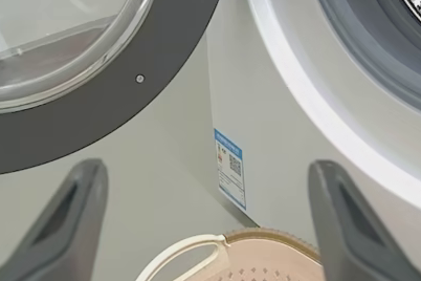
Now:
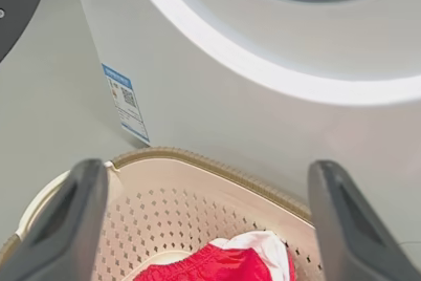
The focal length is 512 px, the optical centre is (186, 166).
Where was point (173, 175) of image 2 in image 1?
[279, 258]
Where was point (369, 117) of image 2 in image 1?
out of view
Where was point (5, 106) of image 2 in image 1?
[103, 146]
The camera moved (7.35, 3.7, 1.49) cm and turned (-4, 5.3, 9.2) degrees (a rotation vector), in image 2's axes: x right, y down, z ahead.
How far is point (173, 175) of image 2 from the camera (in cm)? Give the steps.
Match in image 1: (279, 258)
Lens distortion: small
Corrected for the turn = (279, 258) rotated by (4, -5.3, -9.2) degrees = (241, 209)
Parallax in x = 241 - 173 = 68 px
Pixels from centre = 241 - 186 = 55 px
Depth = (focal length · move right - pixels from centre · move ahead) / parallax = (512 · 7.35 - 55 · 1.49) / 68 = (3763.2 - 81.95) / 68 = 3681.25 / 68 = 54.1 cm
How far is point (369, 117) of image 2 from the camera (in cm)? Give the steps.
Match in image 1: out of view, so can't triangulate
Depth by eye ≈ 38.4 cm
